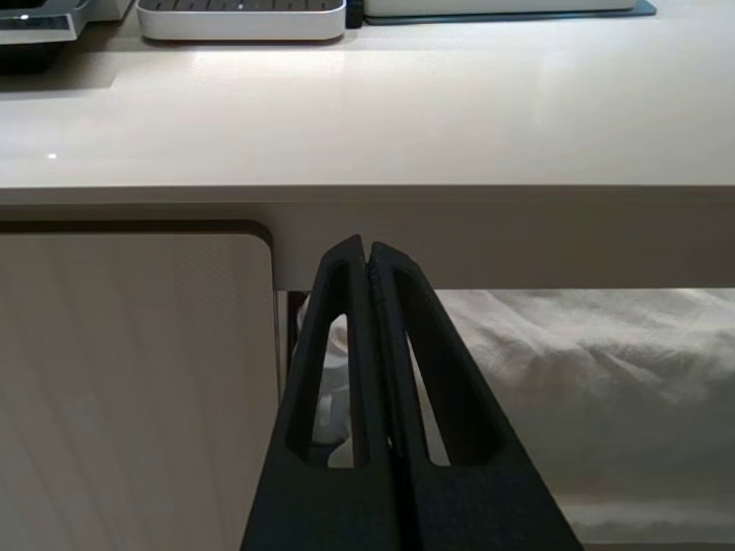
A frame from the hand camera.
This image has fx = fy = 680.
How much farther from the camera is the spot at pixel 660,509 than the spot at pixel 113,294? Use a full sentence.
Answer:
In this image, the spot at pixel 660,509 is behind the spot at pixel 113,294 by roughly 35.5 cm.
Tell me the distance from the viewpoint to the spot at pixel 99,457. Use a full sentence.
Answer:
Measured from the camera, the spot at pixel 99,457 is 64.2 cm away.
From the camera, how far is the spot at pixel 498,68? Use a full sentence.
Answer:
The estimated depth of the spot at pixel 498,68 from the camera is 60.1 cm.
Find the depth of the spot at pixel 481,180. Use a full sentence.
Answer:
In this image, the depth of the spot at pixel 481,180 is roughly 47.1 cm.
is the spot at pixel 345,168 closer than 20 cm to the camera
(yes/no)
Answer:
No
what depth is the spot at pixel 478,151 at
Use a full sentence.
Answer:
The spot at pixel 478,151 appears at a camera distance of 49.9 cm.
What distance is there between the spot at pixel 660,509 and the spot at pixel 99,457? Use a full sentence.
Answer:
The direct distance between the spot at pixel 660,509 and the spot at pixel 99,457 works out to 65.8 cm.
